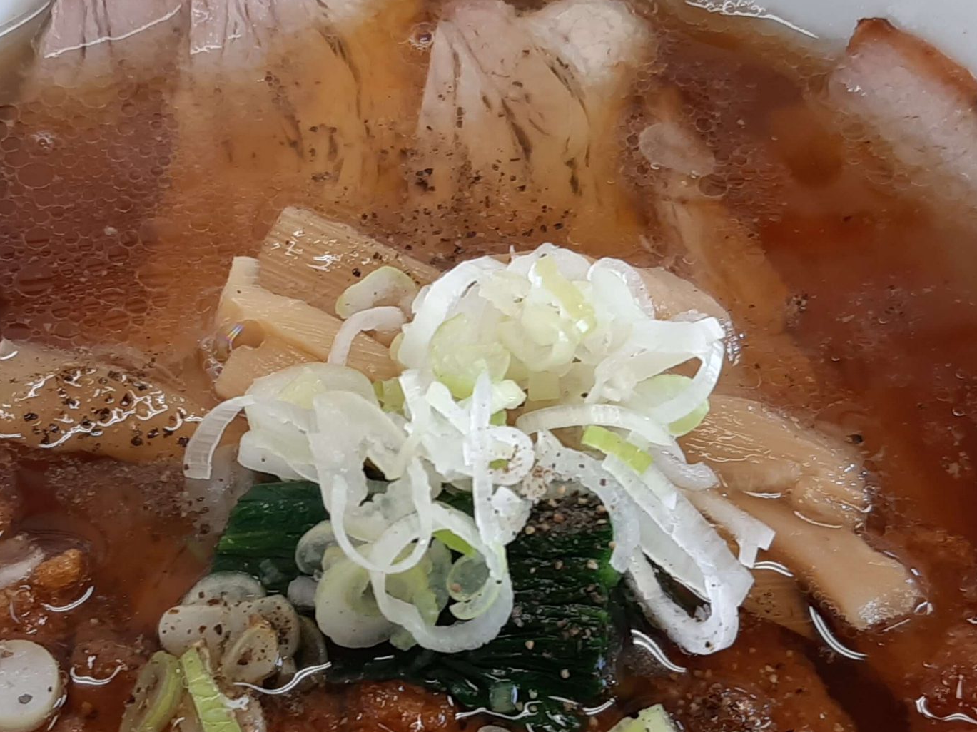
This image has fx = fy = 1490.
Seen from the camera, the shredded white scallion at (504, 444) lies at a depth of 165 millimetres.
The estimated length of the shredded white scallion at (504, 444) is 67 millimetres.
